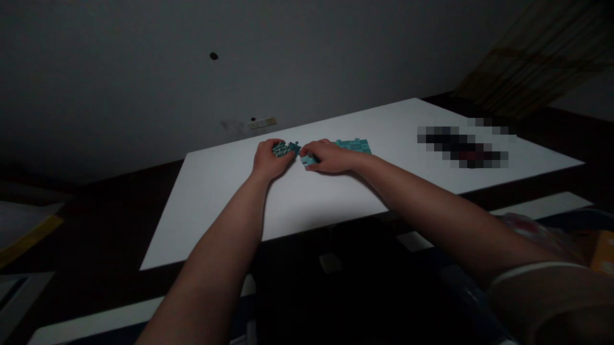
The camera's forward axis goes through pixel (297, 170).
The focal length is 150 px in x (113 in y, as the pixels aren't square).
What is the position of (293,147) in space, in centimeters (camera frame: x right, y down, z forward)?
(-1.1, -8.2, 39.5)

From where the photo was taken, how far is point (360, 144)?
41.5 centimetres

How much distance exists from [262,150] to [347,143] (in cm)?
24.3

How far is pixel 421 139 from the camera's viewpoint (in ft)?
1.31

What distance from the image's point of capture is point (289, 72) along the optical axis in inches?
42.11

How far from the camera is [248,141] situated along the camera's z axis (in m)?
0.55

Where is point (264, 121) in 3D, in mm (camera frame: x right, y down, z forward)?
(-285, -560, 1278)

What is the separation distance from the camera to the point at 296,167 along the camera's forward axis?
40.4cm

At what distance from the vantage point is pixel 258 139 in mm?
539

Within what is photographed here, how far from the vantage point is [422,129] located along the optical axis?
0.40 meters

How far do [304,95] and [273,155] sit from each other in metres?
1.12

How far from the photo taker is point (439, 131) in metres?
0.38

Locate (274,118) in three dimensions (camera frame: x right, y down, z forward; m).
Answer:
(-0.198, -0.587, 1.277)

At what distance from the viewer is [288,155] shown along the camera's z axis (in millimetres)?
384

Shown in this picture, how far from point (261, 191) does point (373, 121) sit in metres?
0.43
